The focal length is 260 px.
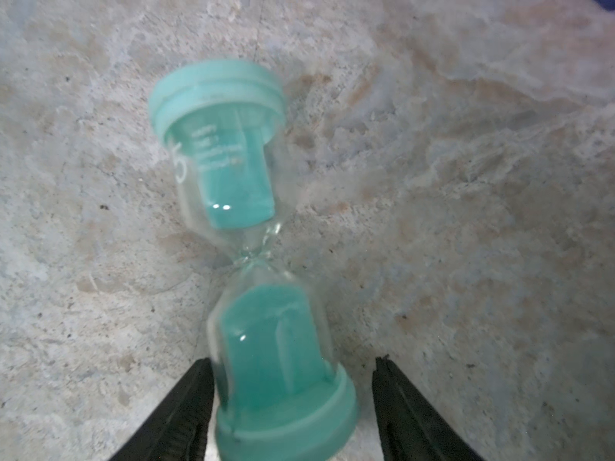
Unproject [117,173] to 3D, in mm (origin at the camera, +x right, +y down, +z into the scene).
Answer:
(-80, -22, 102)

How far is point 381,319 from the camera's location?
0.105m

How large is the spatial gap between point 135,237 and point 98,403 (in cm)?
6.4

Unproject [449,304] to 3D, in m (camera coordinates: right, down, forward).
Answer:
(0.055, 0.027, 0.106)

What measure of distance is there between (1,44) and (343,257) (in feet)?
0.558

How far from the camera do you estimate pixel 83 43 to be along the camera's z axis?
0.338 ft

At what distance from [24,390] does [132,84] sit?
125mm

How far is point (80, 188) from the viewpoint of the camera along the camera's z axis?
0.101 m

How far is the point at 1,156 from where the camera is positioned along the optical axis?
100 millimetres

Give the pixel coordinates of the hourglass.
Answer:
[254, 256]

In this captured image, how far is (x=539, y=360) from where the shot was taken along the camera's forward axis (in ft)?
0.351

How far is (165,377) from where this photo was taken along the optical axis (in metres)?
0.100

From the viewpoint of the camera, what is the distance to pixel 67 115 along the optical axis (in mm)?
102

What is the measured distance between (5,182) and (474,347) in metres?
0.202

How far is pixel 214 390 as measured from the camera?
95mm
